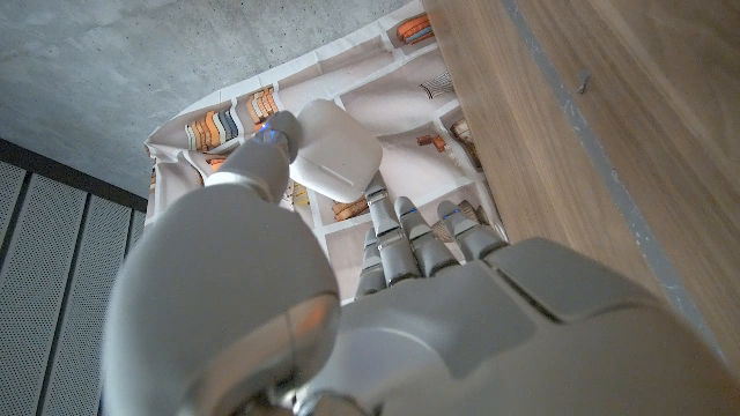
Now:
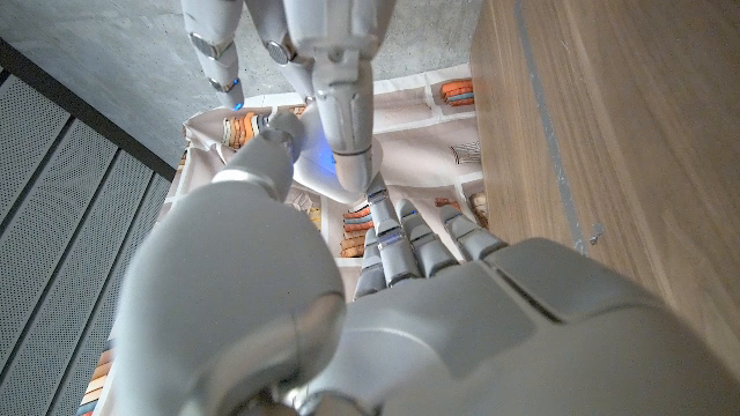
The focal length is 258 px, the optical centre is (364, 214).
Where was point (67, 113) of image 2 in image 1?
[22, 170]
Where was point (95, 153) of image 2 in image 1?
[65, 202]
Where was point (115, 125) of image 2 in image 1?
[77, 171]
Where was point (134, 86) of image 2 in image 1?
[84, 121]
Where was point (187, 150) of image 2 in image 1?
[155, 167]
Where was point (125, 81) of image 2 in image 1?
[73, 118]
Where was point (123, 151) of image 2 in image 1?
[93, 197]
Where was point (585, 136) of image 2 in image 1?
out of view
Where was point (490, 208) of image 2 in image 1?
[473, 127]
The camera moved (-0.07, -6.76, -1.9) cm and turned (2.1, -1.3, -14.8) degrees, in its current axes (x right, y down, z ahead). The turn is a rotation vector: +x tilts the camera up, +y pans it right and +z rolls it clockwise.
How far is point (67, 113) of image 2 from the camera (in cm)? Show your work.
Match in image 1: (22, 170)
Lens distortion: small, but non-square pixels can throw off triangulation
Depth by eye ≈ 103.6 cm
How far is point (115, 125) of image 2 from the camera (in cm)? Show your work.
Match in image 1: (77, 171)
Lens distortion: small, but non-square pixels can throw off triangulation
Depth by eye ≈ 121.2 cm
